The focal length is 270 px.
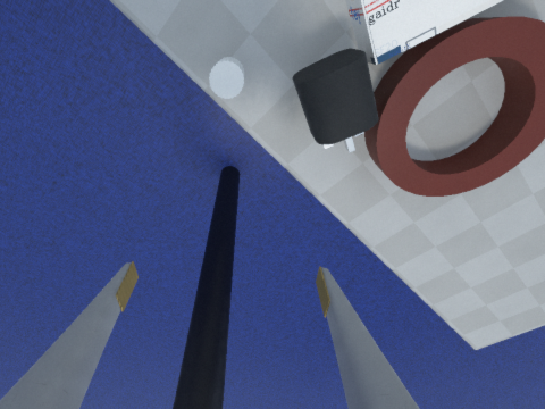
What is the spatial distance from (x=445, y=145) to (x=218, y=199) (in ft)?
2.778

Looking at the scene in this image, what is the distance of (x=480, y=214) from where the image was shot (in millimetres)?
267

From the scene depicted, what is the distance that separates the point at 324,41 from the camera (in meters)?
0.179

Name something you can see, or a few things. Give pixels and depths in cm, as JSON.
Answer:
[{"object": "cap", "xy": [227, 77], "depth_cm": 16.1}, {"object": "plug", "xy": [337, 98], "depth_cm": 15.7}]

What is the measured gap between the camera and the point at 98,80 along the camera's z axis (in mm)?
986

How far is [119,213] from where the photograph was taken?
1.324m

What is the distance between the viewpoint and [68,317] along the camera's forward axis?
69.52 inches

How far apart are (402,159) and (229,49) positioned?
5.57 inches

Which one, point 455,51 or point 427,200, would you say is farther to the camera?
point 427,200

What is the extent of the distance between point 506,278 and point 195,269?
1.488 metres

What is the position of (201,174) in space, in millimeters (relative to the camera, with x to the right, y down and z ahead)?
(-342, -141, 1242)

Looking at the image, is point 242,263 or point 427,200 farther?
point 242,263

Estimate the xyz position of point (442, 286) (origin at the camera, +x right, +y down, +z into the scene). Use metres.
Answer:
(0.185, 0.091, 0.321)

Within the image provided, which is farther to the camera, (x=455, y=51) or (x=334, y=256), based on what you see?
(x=334, y=256)

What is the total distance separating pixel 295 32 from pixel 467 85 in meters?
0.126

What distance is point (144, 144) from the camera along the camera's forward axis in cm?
114.1

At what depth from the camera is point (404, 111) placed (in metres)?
0.184

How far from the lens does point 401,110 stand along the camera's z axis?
0.184 m
